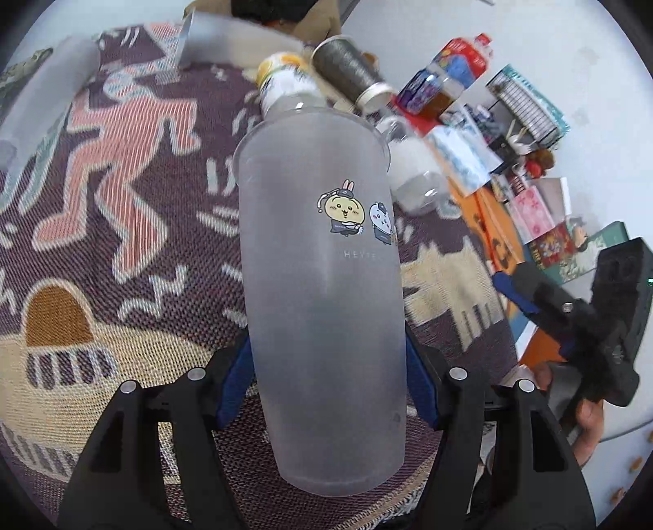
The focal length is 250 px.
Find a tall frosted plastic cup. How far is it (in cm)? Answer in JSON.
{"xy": [323, 280], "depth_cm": 8.3}
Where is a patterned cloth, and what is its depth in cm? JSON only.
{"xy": [121, 278], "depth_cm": 12.0}
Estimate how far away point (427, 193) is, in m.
0.25
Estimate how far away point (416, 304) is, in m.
0.23
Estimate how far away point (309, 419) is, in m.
0.08
